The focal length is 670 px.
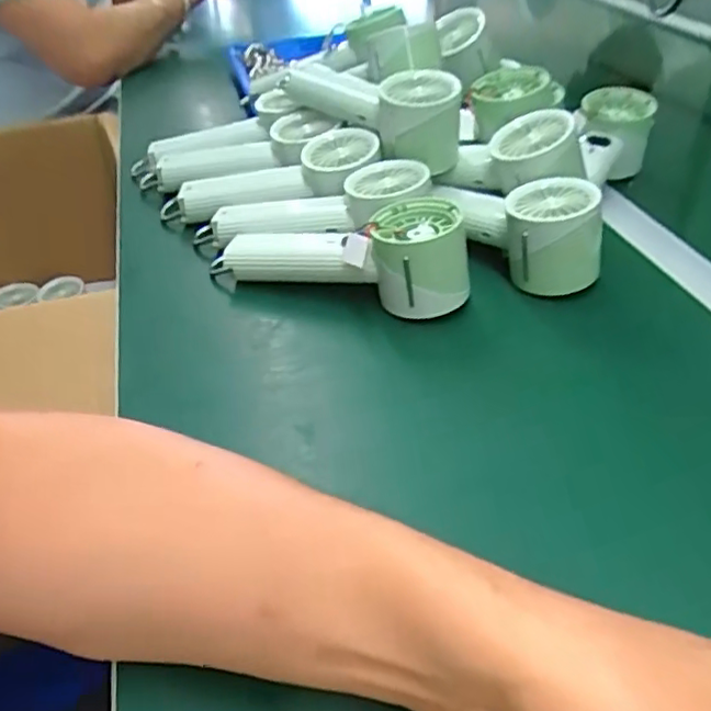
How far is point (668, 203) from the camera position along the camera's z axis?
114.3cm

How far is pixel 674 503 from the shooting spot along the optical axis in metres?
0.43

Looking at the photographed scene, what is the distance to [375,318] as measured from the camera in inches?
18.48

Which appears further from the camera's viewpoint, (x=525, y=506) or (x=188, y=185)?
(x=188, y=185)

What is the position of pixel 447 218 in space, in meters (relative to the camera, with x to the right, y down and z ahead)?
(0.061, -0.091, 0.448)

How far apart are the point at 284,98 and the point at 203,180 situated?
107mm

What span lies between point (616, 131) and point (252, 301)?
357 mm

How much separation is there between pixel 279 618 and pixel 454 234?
27.3cm

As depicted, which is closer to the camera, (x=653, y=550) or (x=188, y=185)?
(x=653, y=550)

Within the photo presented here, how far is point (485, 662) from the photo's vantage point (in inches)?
7.77

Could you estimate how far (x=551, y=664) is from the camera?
7.41 inches

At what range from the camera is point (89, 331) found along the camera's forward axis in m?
0.53

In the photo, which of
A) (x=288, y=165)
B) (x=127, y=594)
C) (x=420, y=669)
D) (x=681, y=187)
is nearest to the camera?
(x=420, y=669)

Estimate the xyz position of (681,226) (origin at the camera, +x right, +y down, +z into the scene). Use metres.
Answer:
(0.567, -0.224, 1.164)

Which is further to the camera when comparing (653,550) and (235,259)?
(235,259)

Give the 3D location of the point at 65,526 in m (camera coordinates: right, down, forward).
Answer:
(-0.111, 0.065, 0.257)

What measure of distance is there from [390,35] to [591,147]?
0.20 metres

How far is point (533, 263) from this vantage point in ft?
1.51

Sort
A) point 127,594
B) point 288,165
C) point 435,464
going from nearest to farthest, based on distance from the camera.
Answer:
1. point 127,594
2. point 435,464
3. point 288,165

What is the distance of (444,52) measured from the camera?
23.20 inches

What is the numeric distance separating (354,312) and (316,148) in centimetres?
17.4

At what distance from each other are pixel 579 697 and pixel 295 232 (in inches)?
15.21

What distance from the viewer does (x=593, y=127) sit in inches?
23.45
